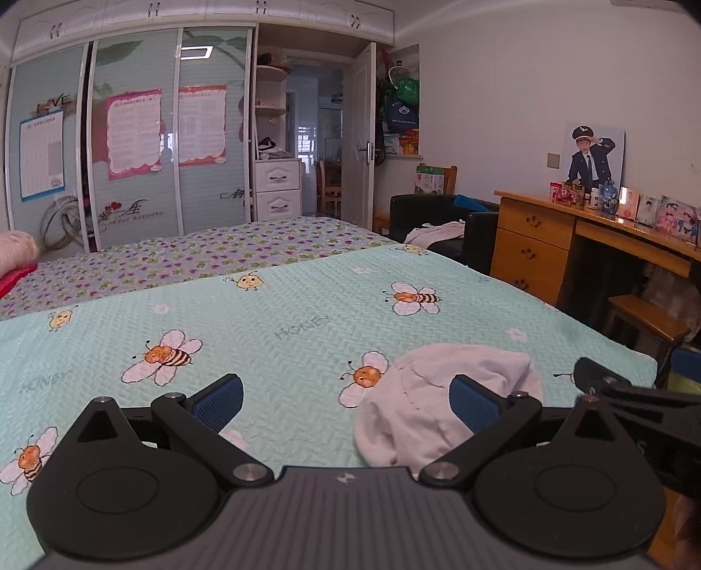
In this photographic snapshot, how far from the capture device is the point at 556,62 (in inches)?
47.73

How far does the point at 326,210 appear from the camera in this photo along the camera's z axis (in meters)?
3.75

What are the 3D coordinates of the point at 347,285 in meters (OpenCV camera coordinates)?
(0.005, -0.030, 0.819)

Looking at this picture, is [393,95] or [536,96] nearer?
[536,96]

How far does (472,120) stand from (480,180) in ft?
1.46

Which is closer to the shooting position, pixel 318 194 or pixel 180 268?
pixel 180 268

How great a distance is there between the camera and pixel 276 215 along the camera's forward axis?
248.4 centimetres

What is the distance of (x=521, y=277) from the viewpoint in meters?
1.35

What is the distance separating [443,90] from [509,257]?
1.56 meters

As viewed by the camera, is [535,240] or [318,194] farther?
[318,194]

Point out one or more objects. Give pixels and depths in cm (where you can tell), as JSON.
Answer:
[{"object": "bedspread", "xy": [302, 327], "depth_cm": 62.3}, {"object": "wardrobe", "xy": [53, 103]}]

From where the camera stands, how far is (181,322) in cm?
62.8

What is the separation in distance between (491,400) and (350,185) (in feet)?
10.58

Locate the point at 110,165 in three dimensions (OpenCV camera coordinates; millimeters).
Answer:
(-1674, -935, 1733)

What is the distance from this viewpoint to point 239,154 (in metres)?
2.22

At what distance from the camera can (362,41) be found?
228.6 centimetres

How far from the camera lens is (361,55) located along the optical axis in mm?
2417

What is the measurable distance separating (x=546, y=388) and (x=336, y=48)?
3.23 meters
